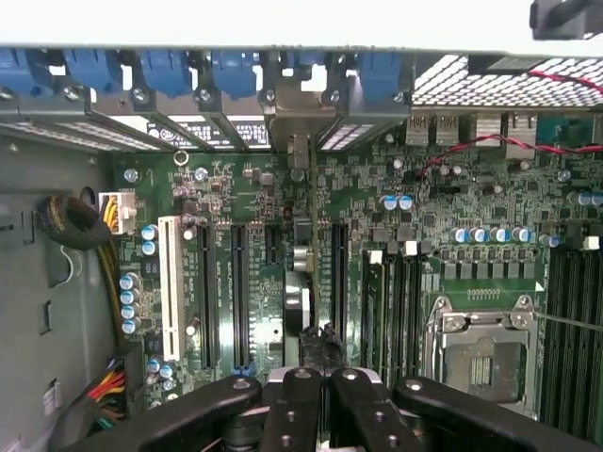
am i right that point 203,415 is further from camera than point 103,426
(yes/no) No.
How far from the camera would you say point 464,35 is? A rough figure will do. About 8 cm.
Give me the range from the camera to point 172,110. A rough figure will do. About 12 cm.
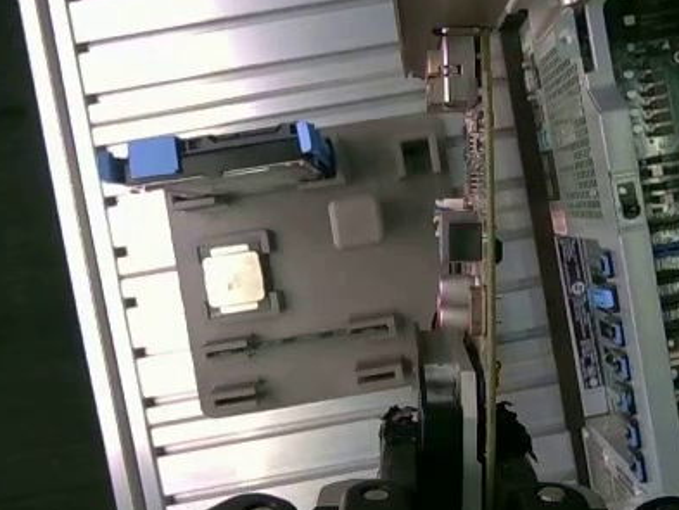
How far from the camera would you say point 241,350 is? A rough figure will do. About 53 cm.
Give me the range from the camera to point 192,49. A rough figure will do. About 54 cm.
